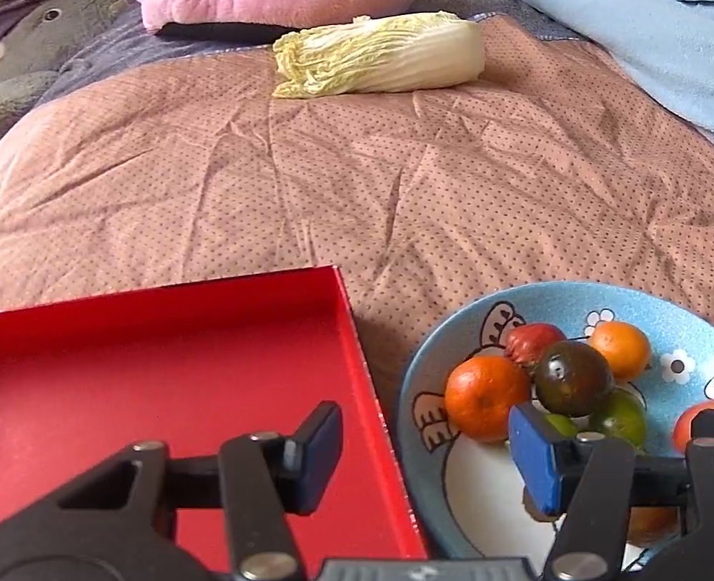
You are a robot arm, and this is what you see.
Could you estimate how far the surface at (199,338) is from the camera? (in centimeters)
~28.7 cm
The surface at (365,28) from the surface at (85,346), distance? (in centimeters)
~38.5 cm
Give an estimate of the distance between the surface at (199,338) and the surface at (191,453). (in centimeters)
~7.1 cm
What's the distance to the surface at (336,261) from the camera position? (in centimeters)
~33.4 cm
Depth comparison between the surface at (365,28) and the surface at (356,180): which is farther?
The surface at (365,28)
what is distance between the surface at (336,261) and the surface at (333,295)
(in centimeters)
~4.6 cm
What's the distance to the surface at (85,346) from the camera position? (in centimeters)
~28.0 cm
